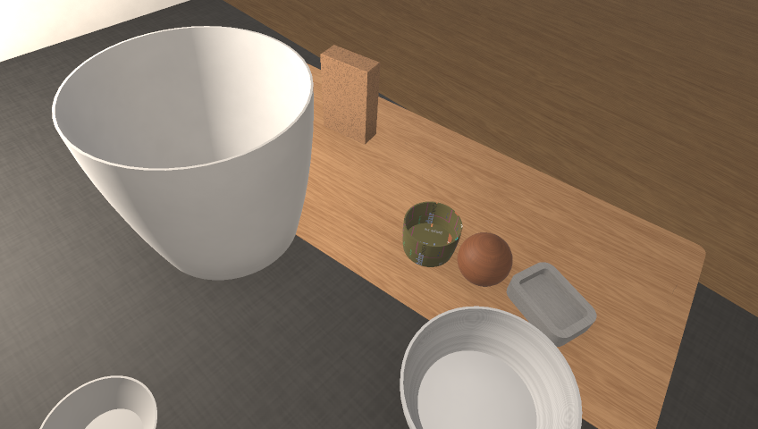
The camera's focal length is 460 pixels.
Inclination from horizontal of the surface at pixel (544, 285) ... 0°
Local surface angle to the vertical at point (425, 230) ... 90°
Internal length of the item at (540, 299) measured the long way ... 6 centimetres
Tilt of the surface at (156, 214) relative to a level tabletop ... 84°
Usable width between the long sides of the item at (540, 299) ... 4 centimetres
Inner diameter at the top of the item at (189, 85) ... 21 centimetres
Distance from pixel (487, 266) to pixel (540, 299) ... 7 centimetres
